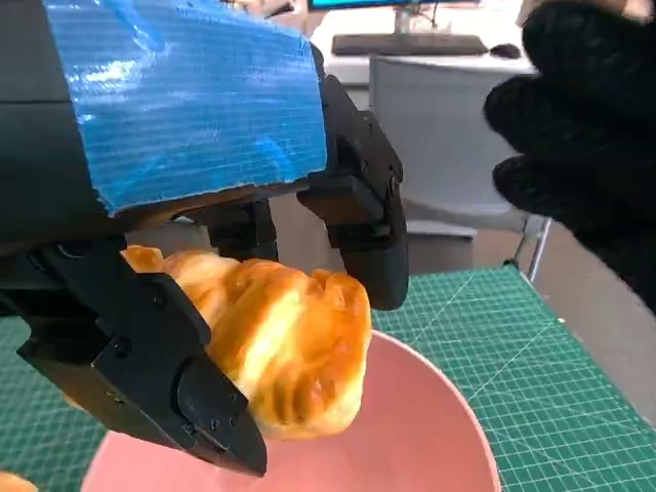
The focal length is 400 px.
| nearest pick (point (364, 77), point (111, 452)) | point (111, 452) |
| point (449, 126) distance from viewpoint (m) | 1.01 |
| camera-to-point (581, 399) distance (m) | 0.33 |
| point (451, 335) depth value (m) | 0.39 |
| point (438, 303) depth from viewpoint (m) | 0.43 |
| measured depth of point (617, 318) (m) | 1.32 |
